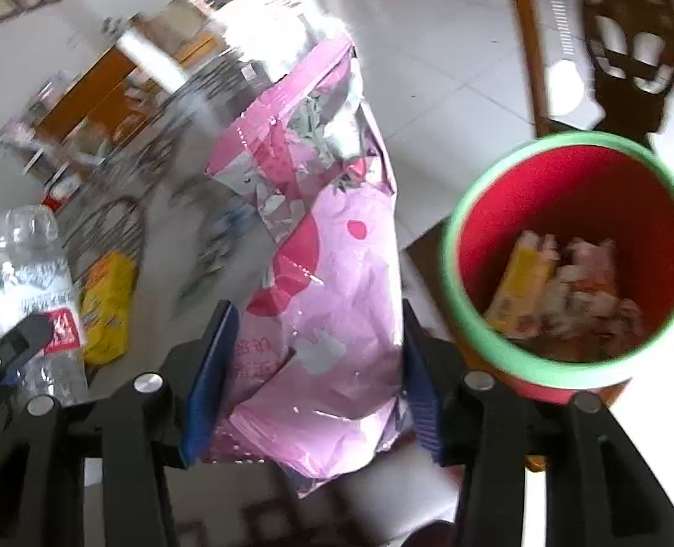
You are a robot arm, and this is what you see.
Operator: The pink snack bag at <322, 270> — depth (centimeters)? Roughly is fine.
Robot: 10 cm.
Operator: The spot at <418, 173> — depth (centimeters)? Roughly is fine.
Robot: 129 cm.
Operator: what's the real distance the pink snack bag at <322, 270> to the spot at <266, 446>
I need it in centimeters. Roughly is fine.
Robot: 5 cm.
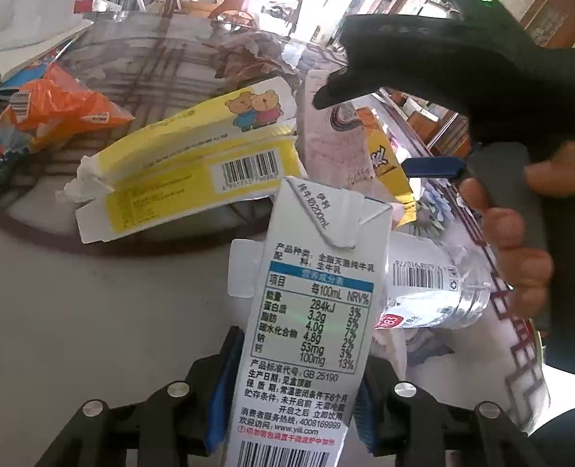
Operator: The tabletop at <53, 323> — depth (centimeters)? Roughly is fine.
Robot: 11 cm.
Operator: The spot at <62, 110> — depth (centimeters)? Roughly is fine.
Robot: 15 cm.
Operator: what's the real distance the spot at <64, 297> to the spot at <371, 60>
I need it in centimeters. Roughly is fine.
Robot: 20 cm.
